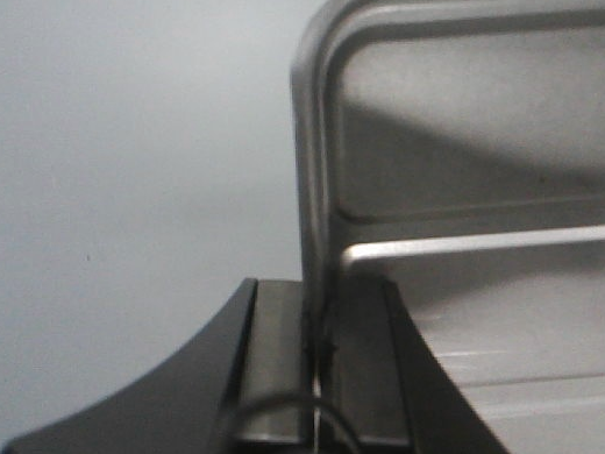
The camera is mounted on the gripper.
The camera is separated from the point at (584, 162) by 12.8 centimeters.
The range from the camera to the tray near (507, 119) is 12.2 centimeters.
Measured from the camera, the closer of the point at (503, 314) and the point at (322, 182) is the point at (322, 182).
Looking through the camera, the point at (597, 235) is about 13.2 centimeters away.
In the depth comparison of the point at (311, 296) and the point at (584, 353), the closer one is the point at (311, 296).
